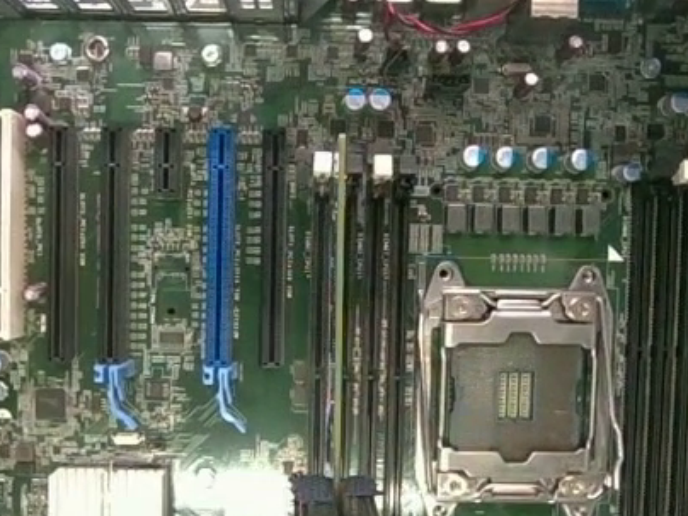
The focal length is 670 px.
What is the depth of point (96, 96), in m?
0.259
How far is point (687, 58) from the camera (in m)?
0.260
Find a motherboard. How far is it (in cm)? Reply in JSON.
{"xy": [249, 261], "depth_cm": 26.1}
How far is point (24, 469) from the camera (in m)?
0.264
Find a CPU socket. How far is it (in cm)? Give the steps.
Position in the image: (518, 424)
Endpoints: (519, 290), (519, 501)
Apparent size = 501 − 290 = 211 px
Real size ≈ 8.3 cm
Depth = focal length × real size ÷ apparent size = 670 × 8.3 ÷ 211 = 26.4 cm
